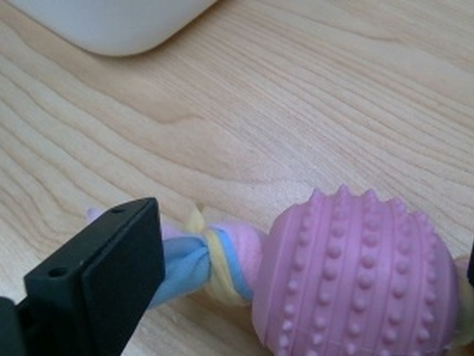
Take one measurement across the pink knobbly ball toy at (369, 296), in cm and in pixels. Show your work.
True size ≈ 4.4 cm
Edge pixels: (260, 277), (456, 312)
Size in pixels = sqrt((456 - 260)^2 + (312 - 277)^2) = 199 px
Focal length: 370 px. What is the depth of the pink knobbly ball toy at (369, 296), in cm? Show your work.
Distance from the camera = focal length * true size / size in pixels = 370 * 4.4 / 199 = 8.2 cm
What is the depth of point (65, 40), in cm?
18.3
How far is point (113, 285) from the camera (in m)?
0.067
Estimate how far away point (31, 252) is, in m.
0.138
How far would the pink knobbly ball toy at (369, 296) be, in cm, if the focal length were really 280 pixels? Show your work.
Distance from the camera = focal length * true size / size in pixels = 280 * 4.4 / 199 = 6.2 cm
